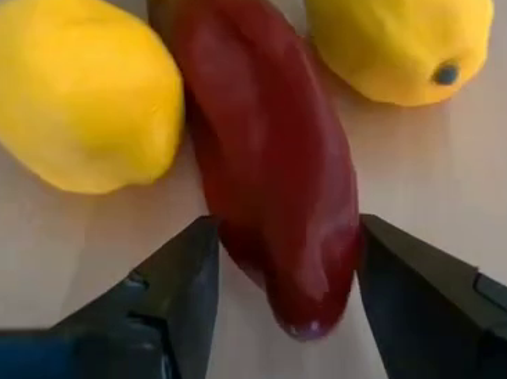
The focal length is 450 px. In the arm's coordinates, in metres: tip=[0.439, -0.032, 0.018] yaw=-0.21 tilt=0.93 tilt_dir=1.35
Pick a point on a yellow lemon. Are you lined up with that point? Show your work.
Yellow lemon: pixel (71, 79)
Going straight down, the gripper lands at: (283, 242)
Gap right in the picture ≈ -0.050 m
Gap up in the picture ≈ 0.027 m
Picture right, in the arm's axes = (cos(yaw), sin(yaw)) = (cos(-0.21), sin(-0.21)) = (0.978, -0.208)
Picture up, in the arm's axes = (-sin(yaw), cos(yaw)) = (0.208, 0.978)
Move = gap right × picture right + gap up × picture up = -0.050 × (0.978, -0.208) + 0.027 × (0.208, 0.978) = (-0.043, 0.037) m
Goal = tip + move = (0.439, -0.032) + (-0.043, 0.037) = (0.396, 0.005) m
Length of the move = √((-0.043)² + 0.037²) = 0.057 m
Lined up (within 0.02 m)? 0.057 ≥ 0.02, so no
